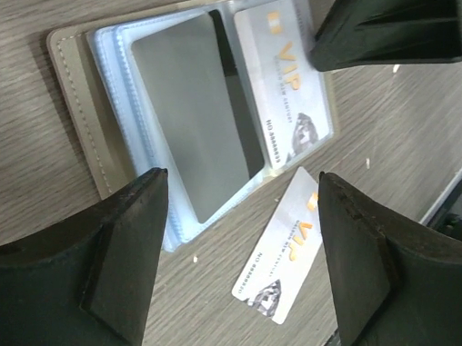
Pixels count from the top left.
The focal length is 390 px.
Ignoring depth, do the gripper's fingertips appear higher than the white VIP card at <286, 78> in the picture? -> no
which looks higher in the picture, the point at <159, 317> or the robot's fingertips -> the robot's fingertips
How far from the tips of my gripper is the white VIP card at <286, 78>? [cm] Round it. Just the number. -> 8
